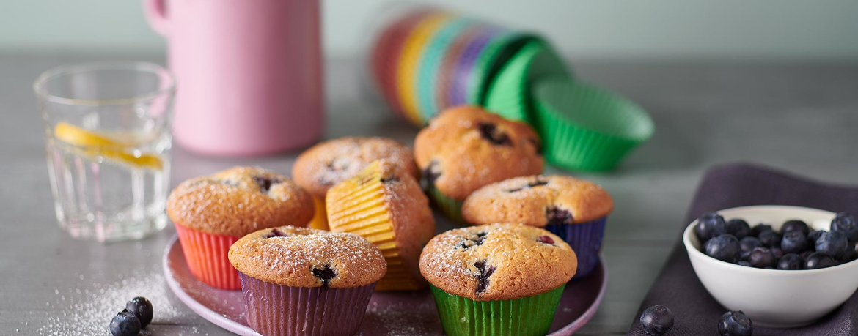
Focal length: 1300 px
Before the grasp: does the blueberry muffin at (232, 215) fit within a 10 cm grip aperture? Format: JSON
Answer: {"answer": true}
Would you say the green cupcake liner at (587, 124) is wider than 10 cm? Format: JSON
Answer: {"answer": false}
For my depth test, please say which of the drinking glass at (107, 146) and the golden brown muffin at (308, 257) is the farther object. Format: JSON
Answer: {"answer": "drinking glass"}
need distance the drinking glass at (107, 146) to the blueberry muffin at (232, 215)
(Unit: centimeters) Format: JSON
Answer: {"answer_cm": 11.2}
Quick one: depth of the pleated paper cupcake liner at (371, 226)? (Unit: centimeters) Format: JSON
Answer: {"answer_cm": 59.9}
